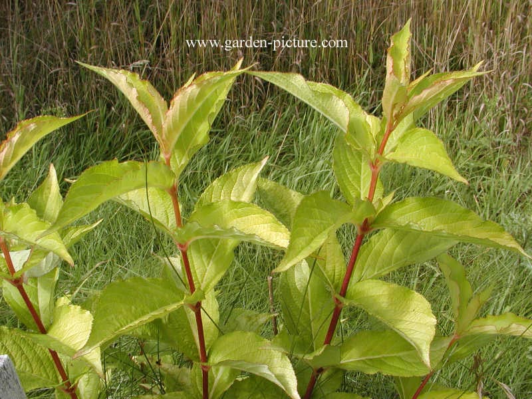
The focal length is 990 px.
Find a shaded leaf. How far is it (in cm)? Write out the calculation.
Pixel: (132, 308)
Endpoints: (76, 354), (200, 290)
Apparent size = √((200 - 76)² + (354 - 290)²) = 140 px
Real size ≈ 9.5 cm
Distance = focal length · real size / apparent size = 990 · 9.5 / 140 = 67.2 cm
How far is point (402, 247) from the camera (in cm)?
74.5
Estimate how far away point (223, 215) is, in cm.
69.4
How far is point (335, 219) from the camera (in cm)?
69.0
